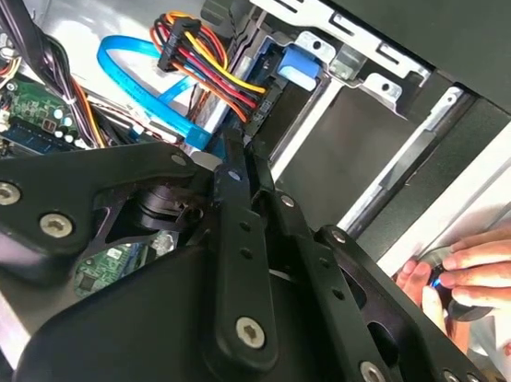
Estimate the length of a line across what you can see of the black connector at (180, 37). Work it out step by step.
Physical span: about 2.5 cm
Edge pixels: (164, 71), (191, 18)
Span in the image = sqrt((191 - 164)^2 + (71 - 18)^2) = 59 px
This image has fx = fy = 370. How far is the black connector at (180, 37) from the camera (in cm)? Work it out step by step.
Distance = focal length * physical span / span in the image = 370 * 2.5 / 59 = 15.7 cm
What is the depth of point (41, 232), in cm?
6.6
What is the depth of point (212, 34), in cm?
20.0
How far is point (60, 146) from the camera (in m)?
0.313
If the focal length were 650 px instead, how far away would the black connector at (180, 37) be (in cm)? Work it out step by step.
Distance = focal length * physical span / span in the image = 650 * 2.5 / 59 = 27.5 cm
